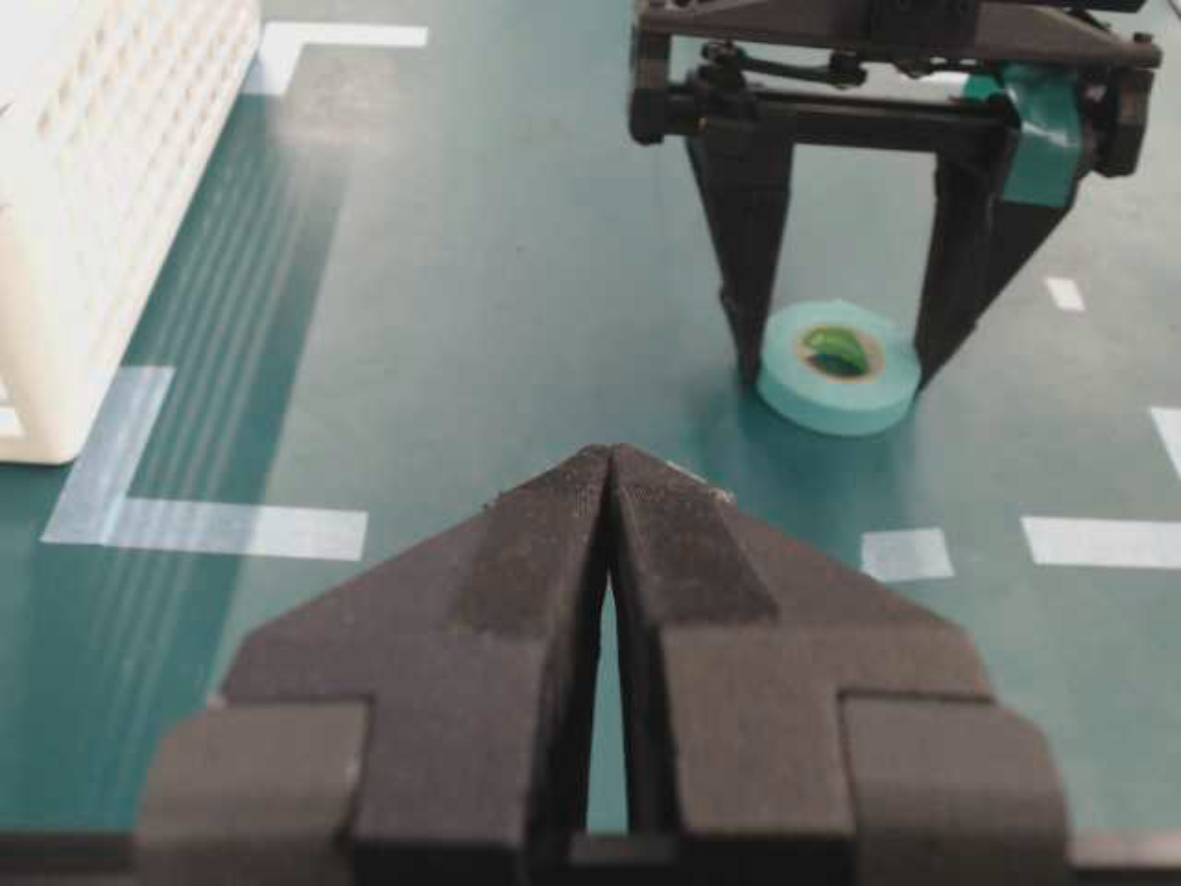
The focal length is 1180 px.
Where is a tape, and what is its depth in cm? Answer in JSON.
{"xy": [835, 395], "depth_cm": 36.6}
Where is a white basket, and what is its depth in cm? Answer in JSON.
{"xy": [117, 87], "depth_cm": 33.4}
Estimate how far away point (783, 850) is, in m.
0.07
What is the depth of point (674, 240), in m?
0.44
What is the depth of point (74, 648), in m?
0.30
